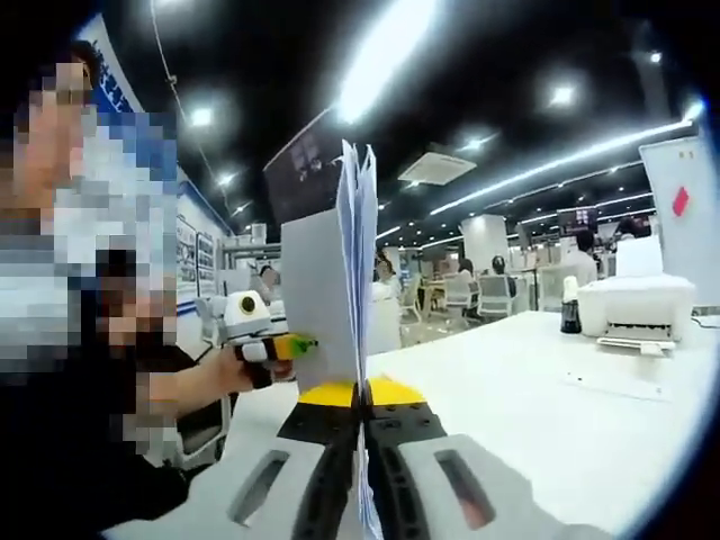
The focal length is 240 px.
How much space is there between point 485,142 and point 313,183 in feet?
10.237

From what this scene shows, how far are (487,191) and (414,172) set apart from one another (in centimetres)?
195.4

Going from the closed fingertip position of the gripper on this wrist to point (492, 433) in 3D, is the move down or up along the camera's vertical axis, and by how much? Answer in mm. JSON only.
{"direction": "down", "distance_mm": 168}

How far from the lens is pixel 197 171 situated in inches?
104.88

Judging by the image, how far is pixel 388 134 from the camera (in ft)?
8.841

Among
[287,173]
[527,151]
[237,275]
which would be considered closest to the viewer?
[287,173]

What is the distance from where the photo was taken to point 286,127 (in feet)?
7.754

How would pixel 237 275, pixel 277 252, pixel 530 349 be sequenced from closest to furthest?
pixel 530 349 < pixel 237 275 < pixel 277 252

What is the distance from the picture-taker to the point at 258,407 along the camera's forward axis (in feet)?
1.213

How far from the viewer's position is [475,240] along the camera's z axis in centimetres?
548.2

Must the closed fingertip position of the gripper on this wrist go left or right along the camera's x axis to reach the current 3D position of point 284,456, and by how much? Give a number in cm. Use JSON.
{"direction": "left", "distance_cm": 3.2}

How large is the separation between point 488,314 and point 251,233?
456.0cm

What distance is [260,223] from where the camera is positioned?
473.2 centimetres

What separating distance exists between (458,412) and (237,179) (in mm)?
4167

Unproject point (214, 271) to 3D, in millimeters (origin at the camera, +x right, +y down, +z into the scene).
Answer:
(-2633, -27, 3671)

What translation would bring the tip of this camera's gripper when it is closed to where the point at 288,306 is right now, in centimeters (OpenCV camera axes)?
(-9.2, -1.8, 12.7)

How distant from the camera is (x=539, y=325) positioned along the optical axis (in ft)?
2.175

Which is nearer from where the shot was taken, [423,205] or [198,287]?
[198,287]

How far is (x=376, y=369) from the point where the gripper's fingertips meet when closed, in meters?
0.469

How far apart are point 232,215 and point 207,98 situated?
11.332ft

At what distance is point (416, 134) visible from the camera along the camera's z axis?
8.808 feet

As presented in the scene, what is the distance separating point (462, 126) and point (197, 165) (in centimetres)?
374.6

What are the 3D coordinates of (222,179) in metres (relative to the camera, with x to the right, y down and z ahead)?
(-2.302, -1.557, 3.217)

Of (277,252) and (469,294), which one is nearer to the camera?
(469,294)

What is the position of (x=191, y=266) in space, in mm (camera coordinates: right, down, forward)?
(-2315, -98, 2641)

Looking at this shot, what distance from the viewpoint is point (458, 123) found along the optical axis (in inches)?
93.27

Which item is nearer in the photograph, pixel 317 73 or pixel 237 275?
pixel 317 73
